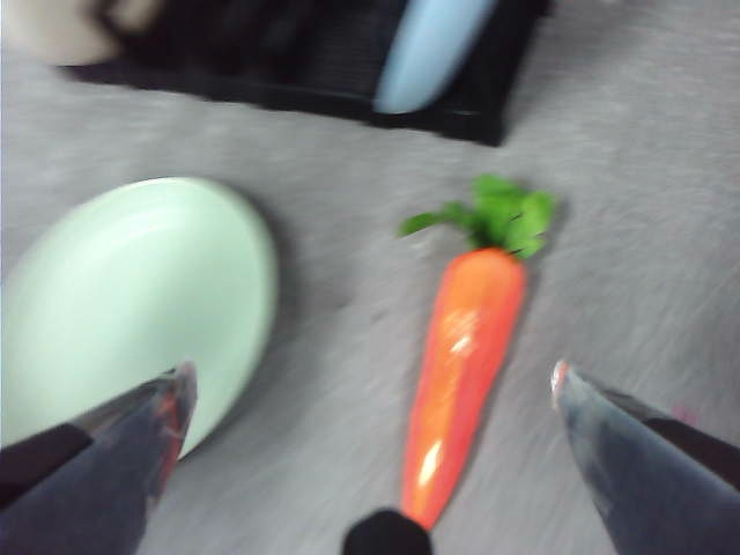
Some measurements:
Operator: The spot at pixel 317,306 and the spot at pixel 537,461: which one is nearer to the camera?
Robot: The spot at pixel 537,461.
Operator: Find out if the spot at pixel 549,379 is farther than 5in from the camera
Robot: Yes.
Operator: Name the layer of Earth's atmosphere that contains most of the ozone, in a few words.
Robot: The stratosphere
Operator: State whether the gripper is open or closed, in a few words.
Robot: It is open.
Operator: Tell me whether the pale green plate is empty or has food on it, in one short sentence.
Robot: The pale green plate is empty.
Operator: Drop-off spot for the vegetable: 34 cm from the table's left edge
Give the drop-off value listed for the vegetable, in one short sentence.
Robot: The vegetable's drop-off spot is listed as 34 cm from the table's left edge.
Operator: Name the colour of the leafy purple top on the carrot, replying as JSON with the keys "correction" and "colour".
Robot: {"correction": "The leafy top is not purple.", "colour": "green"}
Operator: Which object has the greater depth, the plate at 128,301 or the carrot at 463,360?
Robot: The plate.
